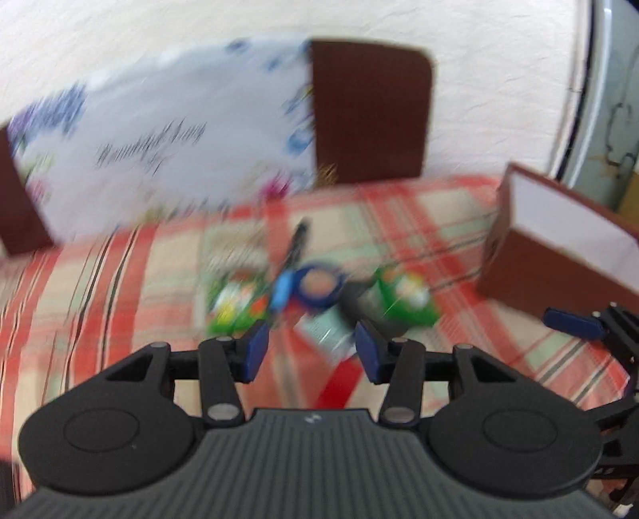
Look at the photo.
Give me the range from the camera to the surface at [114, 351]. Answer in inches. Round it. 10
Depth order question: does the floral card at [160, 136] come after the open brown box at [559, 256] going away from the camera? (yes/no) yes
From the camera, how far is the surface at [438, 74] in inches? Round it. 15
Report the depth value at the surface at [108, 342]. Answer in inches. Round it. 10
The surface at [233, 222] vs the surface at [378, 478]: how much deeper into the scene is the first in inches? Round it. 14
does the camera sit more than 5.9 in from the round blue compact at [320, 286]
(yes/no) yes
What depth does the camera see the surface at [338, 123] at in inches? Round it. 15
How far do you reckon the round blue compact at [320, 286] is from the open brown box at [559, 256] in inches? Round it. 9
